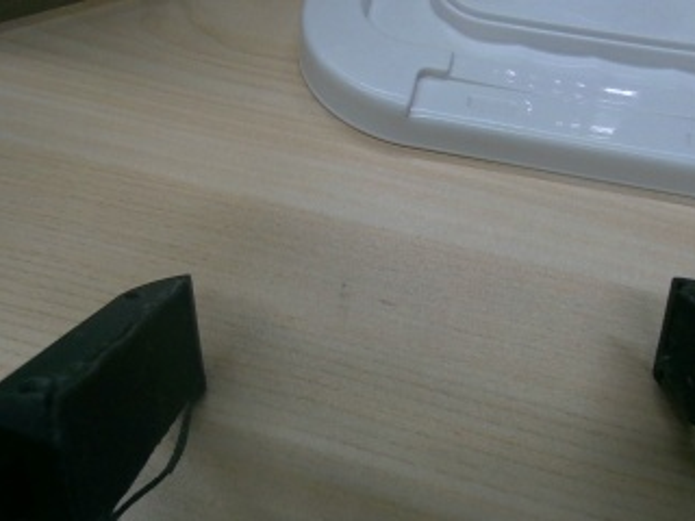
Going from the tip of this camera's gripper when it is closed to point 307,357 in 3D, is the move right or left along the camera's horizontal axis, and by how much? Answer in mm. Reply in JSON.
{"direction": "left", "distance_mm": 26}

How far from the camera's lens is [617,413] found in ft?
0.29

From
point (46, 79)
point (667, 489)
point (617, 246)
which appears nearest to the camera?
point (667, 489)

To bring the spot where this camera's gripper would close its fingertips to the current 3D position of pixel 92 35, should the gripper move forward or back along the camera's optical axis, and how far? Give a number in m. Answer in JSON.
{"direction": "forward", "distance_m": 0.040}

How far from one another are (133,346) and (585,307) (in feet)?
0.29

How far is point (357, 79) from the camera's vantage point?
0.391 ft

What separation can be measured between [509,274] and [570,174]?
34mm

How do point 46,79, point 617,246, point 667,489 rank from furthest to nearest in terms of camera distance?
1. point 46,79
2. point 617,246
3. point 667,489

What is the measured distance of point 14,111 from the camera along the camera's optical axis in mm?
137

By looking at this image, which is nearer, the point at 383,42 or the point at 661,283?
the point at 661,283

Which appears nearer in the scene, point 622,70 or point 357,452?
point 357,452

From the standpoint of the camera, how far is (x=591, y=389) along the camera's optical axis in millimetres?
92

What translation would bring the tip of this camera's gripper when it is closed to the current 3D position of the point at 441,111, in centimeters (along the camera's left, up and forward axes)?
(-0.5, 4.5, 0.4)

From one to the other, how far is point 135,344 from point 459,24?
117 millimetres

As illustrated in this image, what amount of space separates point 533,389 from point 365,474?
1.47 inches

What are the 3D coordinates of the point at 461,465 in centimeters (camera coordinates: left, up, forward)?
(-2.2, -3.9, 8.8)

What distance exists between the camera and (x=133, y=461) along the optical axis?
0.225ft

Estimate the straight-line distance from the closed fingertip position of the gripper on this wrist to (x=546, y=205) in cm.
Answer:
3.8

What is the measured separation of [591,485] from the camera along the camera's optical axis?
0.09 meters

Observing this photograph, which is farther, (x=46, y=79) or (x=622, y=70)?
(x=46, y=79)

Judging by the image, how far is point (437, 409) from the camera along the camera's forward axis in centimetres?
9.3

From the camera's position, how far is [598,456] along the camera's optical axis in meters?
0.09

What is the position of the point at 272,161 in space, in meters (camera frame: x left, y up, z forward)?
(0.019, 0.025, 0.123)

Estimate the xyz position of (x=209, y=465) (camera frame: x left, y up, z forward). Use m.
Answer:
(0.026, -0.039, 0.091)

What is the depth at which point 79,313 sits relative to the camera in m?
0.11

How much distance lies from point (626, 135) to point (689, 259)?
33 millimetres

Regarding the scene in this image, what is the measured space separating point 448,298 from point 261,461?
50 millimetres
